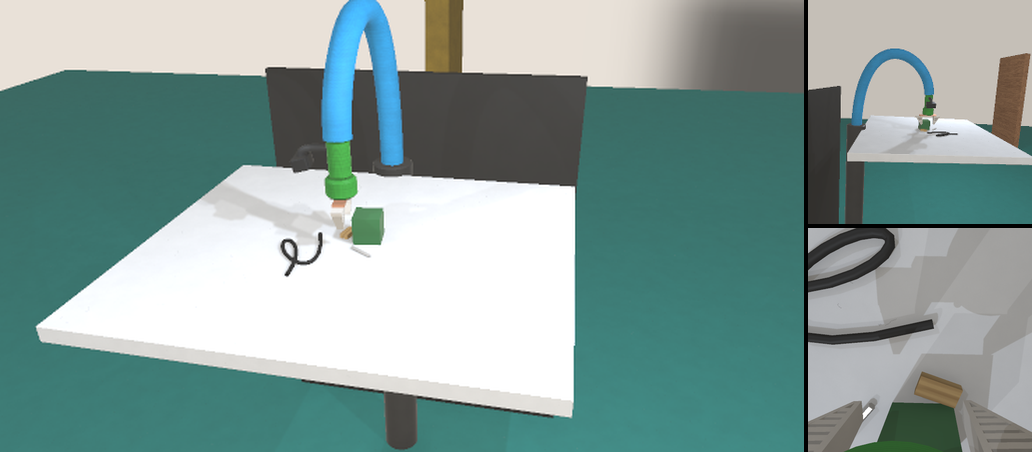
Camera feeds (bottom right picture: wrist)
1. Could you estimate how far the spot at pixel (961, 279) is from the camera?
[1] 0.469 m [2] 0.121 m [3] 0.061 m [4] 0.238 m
[2]
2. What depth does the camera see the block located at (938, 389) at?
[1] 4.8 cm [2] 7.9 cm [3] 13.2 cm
[3]
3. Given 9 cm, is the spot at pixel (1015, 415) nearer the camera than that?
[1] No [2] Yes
[1]
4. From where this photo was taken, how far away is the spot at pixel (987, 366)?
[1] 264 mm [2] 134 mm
[2]
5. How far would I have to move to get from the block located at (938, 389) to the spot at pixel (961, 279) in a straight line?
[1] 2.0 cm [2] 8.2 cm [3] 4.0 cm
[2]
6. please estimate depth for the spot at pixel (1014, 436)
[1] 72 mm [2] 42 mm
[1]
